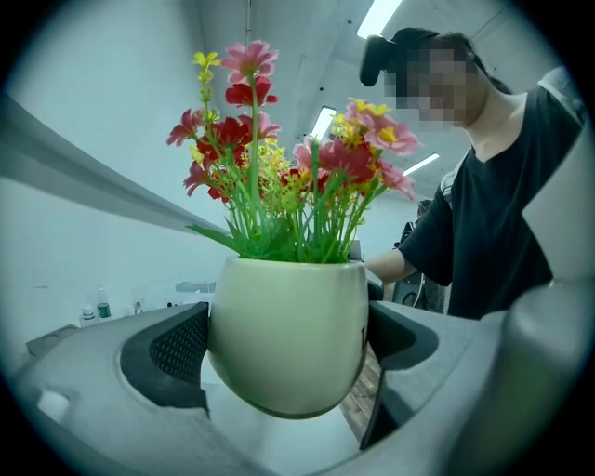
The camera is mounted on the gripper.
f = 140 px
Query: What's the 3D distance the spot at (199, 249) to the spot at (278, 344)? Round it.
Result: 142 cm.
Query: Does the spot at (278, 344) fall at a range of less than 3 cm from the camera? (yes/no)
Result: No.
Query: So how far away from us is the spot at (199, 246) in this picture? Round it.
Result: 117 cm.
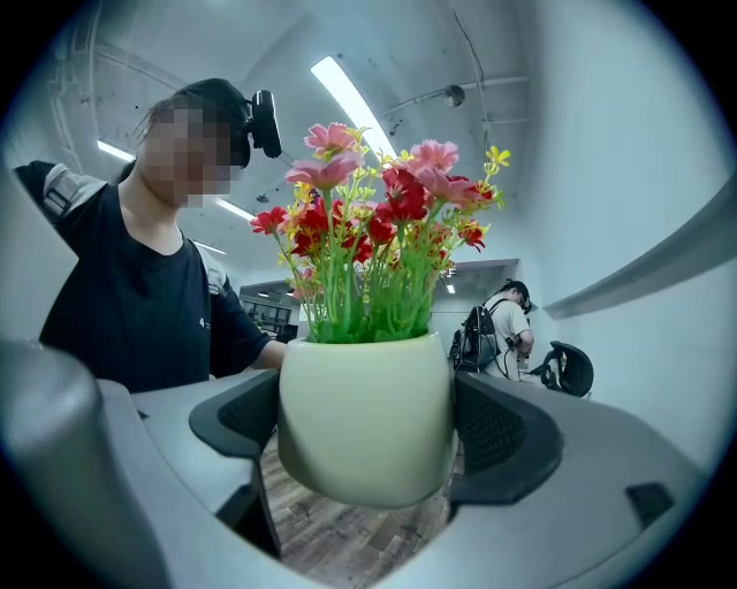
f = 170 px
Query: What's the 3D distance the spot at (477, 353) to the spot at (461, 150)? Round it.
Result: 229 cm.
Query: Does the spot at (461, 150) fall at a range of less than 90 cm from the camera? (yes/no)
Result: No.
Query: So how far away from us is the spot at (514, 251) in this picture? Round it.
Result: 186 cm.
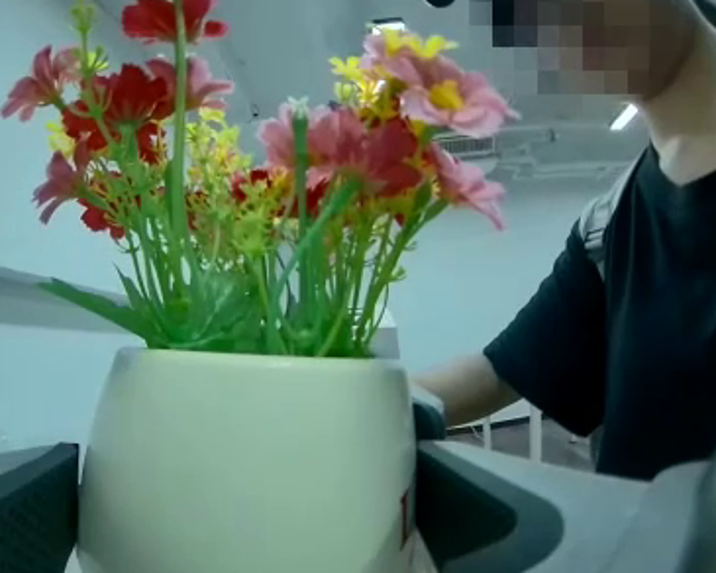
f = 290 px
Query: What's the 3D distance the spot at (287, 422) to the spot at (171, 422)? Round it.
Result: 3 cm.
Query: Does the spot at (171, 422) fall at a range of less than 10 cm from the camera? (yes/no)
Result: Yes.
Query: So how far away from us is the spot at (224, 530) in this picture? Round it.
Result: 5 cm.
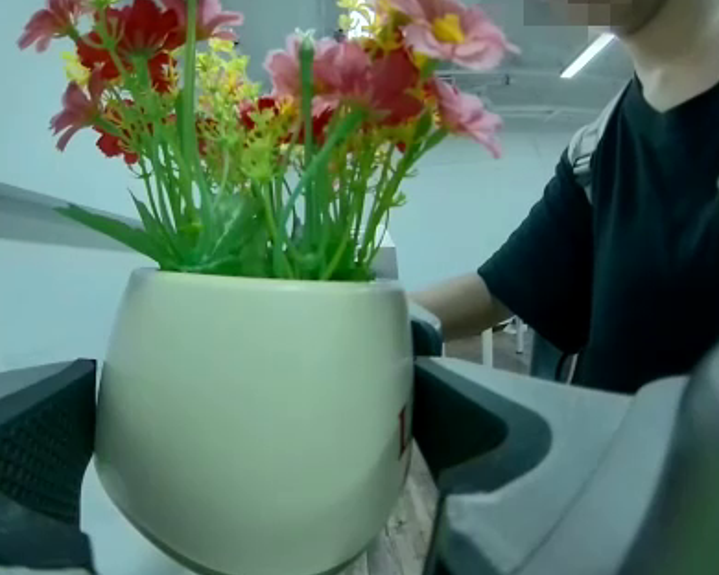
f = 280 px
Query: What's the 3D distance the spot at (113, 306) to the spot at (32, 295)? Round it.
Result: 48 cm.
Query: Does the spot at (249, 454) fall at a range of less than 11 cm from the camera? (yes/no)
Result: Yes.
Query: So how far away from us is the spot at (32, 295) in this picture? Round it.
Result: 58 cm.
